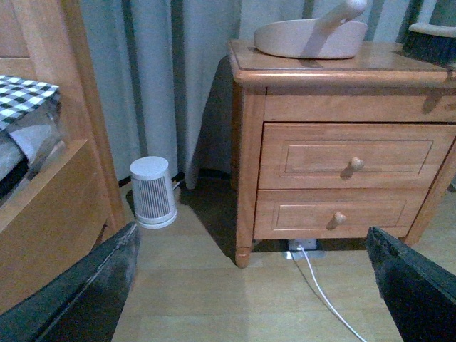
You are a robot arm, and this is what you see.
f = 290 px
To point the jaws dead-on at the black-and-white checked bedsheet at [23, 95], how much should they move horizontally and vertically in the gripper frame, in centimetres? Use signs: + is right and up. -29.8, -3.3
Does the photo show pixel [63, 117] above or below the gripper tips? above
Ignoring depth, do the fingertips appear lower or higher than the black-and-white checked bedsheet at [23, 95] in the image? lower
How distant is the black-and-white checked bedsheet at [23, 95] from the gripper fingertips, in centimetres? 44.2
